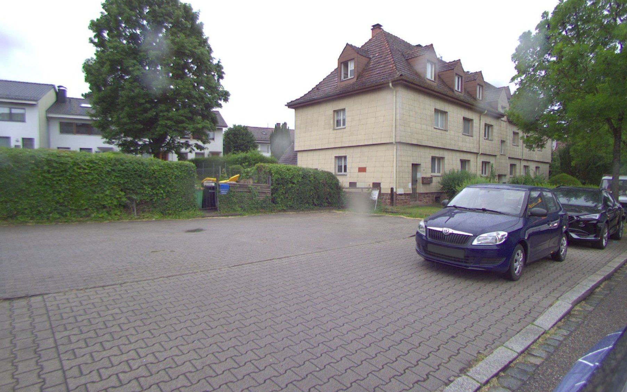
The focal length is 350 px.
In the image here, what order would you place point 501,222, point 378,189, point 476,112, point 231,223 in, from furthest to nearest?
point 476,112 → point 378,189 → point 231,223 → point 501,222

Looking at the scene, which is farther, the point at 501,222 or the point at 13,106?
the point at 13,106

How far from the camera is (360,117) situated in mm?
18924

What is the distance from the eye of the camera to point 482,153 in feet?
80.1

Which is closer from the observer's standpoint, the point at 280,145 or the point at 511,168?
the point at 511,168

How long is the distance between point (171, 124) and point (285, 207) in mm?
14368

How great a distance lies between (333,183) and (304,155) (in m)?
5.33

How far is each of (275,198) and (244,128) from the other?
39.8 m

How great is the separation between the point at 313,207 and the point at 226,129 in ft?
129

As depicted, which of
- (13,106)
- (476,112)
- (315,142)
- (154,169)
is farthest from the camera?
(13,106)

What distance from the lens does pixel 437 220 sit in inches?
225

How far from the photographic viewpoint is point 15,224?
9388 millimetres

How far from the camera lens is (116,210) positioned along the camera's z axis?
11216 millimetres

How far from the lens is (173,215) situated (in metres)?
12.2

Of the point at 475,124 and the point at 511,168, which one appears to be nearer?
the point at 475,124

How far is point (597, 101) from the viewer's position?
11091mm

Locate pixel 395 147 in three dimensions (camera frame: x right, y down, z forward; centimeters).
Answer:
(415, -237, 1743)

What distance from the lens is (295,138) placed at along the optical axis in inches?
907

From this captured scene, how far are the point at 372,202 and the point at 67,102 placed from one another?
4009 cm

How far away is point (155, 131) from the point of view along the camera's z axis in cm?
2588

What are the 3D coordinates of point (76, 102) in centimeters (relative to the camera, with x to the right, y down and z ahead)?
(-2791, -1064, 4045)

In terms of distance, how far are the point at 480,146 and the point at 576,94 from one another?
11487 millimetres

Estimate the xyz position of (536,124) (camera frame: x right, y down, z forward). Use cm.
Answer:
(1004, -312, 1551)
